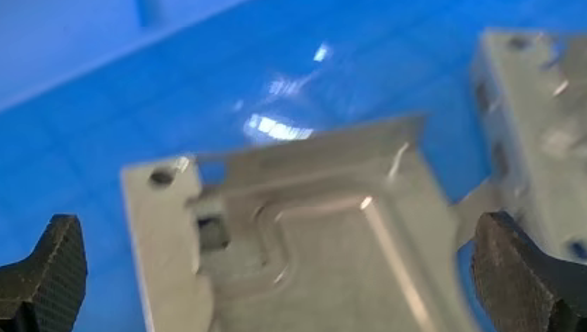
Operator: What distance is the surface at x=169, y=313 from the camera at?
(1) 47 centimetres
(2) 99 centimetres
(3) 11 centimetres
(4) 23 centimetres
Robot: 4
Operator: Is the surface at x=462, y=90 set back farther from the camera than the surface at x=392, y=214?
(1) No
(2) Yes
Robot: 2
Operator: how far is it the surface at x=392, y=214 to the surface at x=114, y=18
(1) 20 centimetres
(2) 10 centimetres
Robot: 1
